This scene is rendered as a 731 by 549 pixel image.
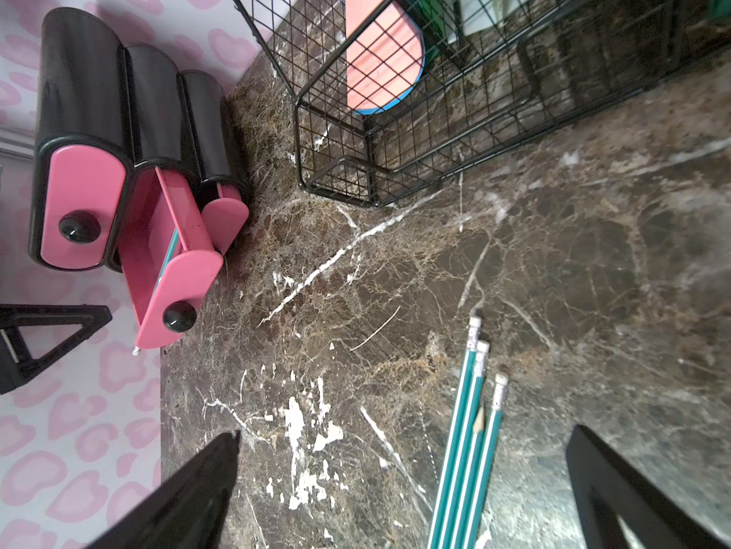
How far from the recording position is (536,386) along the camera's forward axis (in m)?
0.166

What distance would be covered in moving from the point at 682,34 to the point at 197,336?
1.984 feet

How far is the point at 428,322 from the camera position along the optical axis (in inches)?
8.52

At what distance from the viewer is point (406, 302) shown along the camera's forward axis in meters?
0.231

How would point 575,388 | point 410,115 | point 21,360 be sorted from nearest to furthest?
1. point 575,388
2. point 410,115
3. point 21,360

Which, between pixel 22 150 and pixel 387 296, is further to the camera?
pixel 22 150

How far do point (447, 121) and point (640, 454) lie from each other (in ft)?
0.674

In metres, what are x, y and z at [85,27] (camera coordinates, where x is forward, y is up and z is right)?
(0.362, 0.255, -0.309)

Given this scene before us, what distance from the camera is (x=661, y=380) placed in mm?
130

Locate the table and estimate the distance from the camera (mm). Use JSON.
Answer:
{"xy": [615, 238], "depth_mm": 144}

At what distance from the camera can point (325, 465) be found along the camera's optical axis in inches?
11.29

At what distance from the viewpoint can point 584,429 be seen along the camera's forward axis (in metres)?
0.081

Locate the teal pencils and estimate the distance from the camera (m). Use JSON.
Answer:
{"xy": [467, 428], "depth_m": 0.186}

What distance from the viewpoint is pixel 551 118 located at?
0.159m

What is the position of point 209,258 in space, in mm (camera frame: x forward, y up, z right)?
(310, 14, -150)

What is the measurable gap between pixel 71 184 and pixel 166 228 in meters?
0.108

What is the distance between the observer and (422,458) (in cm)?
21.5

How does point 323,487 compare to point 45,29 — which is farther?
point 45,29

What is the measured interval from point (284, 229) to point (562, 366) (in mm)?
292
